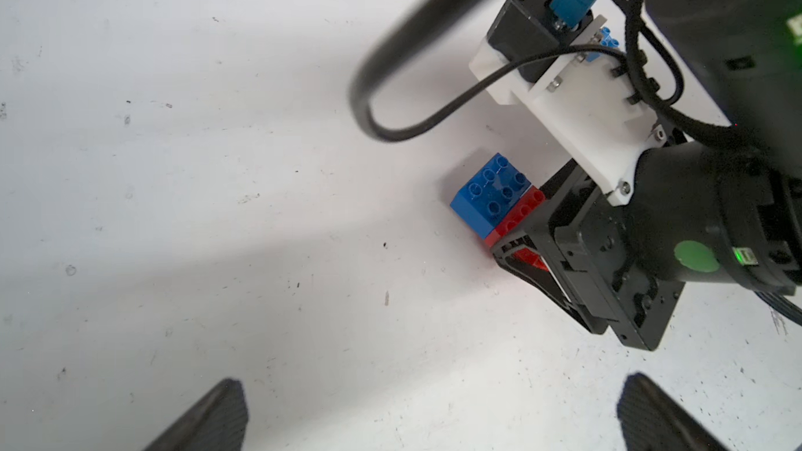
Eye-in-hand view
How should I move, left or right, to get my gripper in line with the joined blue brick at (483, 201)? right
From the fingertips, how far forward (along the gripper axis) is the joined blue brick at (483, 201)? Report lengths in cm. 16.8 centimetres
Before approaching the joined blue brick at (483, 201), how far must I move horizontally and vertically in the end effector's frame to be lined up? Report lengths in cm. right by 3.8 centimetres; down by 5.0 centimetres
